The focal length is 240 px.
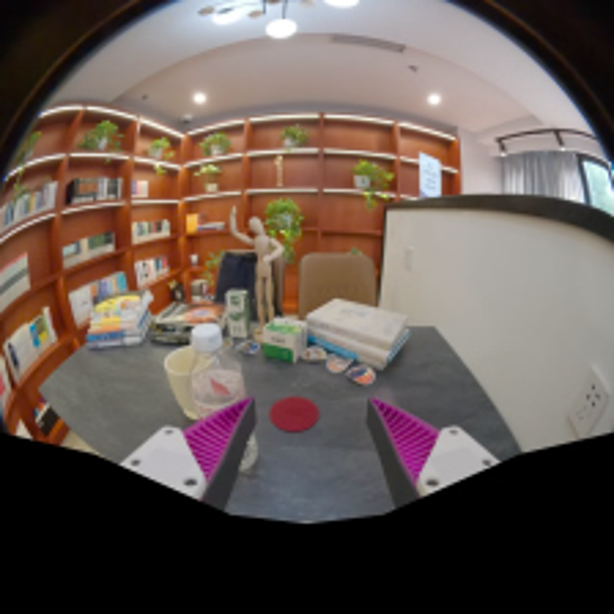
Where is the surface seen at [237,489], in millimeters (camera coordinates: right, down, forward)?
(-99, 257, 249)

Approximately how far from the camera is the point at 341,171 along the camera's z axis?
2233 millimetres

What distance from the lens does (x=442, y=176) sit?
2122 mm

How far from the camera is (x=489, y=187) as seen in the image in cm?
191.9

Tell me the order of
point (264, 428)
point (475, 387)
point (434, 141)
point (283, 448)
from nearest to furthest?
point (283, 448) → point (264, 428) → point (475, 387) → point (434, 141)

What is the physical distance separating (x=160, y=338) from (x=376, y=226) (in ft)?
7.79

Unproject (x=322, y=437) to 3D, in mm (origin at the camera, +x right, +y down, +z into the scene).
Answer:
(24, 217, 355)

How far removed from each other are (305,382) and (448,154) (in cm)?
301.6

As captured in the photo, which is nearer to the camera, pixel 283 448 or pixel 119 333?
pixel 283 448

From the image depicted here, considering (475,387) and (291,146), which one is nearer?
(475,387)

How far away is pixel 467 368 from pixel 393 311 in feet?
2.47

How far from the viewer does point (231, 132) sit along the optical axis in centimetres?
210.7

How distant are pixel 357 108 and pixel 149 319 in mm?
2659

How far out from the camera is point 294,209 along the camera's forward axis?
2277 mm

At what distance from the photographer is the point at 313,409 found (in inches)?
16.27

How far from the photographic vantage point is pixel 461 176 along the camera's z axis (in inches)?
76.47

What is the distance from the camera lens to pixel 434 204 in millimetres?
687

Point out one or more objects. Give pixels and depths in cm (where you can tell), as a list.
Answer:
- red round coaster (294, 415): 39.9 cm
- stacked books (357, 333): 54.8 cm
- small clear bottle (217, 382)
- white partition (508, 289): 36.3 cm
- grey table (357, 398): 44.1 cm
- tan chair (338, 278): 122.9 cm
